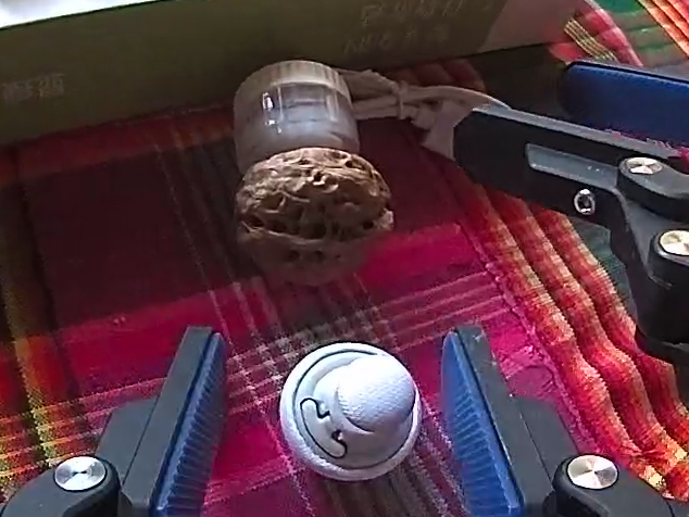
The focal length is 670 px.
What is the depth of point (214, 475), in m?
0.114
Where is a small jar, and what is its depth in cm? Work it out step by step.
Location: (295, 114)
Opposite edges: (234, 122), (351, 103)
Apparent size = √((351 − 234)² + (122 − 103)²) = 119 px
Real size ≈ 2.6 cm
Depth = focal length × real size / apparent size = 670 × 2.6 / 119 = 14.6 cm
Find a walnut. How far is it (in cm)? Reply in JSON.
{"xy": [313, 214], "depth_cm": 12.6}
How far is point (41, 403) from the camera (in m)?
0.114
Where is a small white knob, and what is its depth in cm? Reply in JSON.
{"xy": [351, 408], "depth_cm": 11.3}
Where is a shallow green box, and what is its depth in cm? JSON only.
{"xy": [115, 99], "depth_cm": 14.7}
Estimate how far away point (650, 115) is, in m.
0.164
